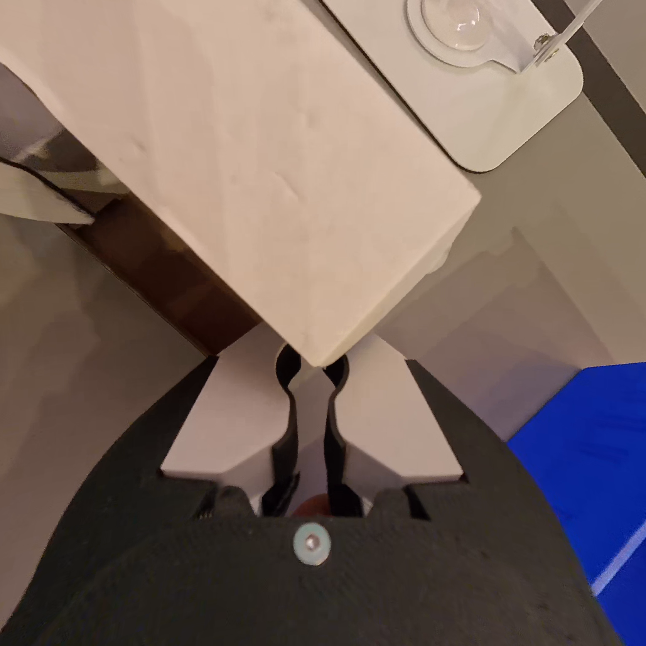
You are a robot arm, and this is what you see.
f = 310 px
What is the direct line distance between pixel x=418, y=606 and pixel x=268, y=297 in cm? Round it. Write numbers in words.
Six centimetres
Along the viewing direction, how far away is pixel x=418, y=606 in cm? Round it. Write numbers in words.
Four centimetres
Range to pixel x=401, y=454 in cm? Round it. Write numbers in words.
Seven centimetres
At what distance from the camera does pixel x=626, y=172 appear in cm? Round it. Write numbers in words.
Twenty-nine centimetres
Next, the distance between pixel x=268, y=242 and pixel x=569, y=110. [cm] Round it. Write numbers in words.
Thirty-six centimetres
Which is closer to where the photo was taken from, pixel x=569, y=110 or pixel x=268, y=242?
Pixel x=268, y=242
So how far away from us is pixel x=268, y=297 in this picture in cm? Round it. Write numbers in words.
Seven centimetres
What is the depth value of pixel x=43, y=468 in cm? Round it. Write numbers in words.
Seventeen centimetres
